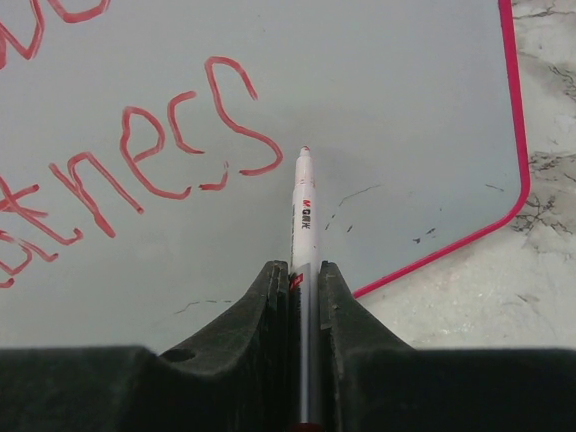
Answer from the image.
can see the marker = Yes
